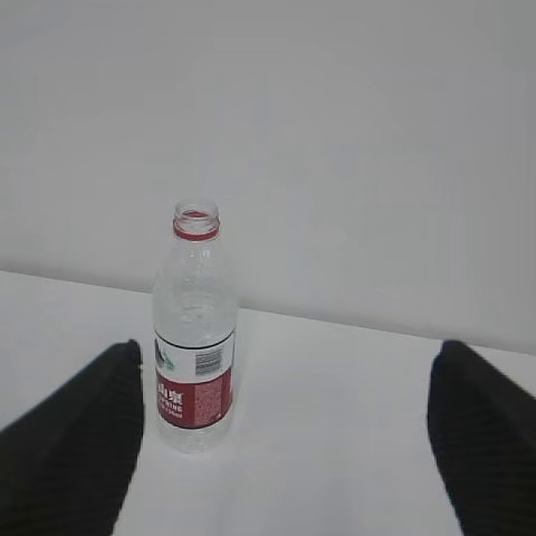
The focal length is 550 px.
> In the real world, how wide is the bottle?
2.3 in
